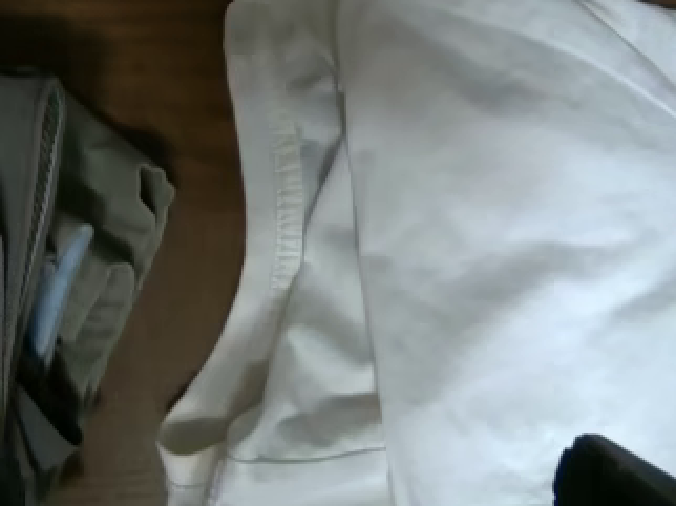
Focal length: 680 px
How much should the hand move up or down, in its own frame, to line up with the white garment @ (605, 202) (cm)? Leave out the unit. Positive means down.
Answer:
2.8
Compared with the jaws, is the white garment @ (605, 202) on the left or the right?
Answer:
right
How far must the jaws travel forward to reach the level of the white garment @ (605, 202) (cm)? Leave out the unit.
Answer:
15.7
